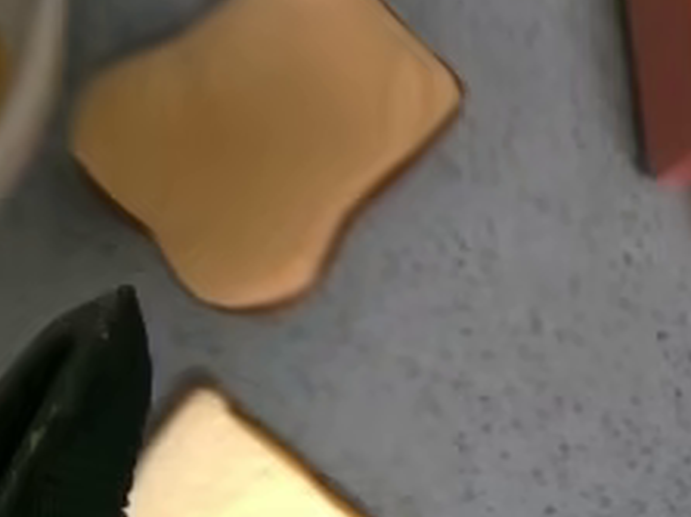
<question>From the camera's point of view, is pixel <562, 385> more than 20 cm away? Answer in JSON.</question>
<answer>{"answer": true}</answer>
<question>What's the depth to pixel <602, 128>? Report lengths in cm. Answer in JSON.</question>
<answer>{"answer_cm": 37.7}</answer>
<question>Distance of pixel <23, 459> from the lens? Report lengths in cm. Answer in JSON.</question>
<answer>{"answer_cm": 8.8}</answer>
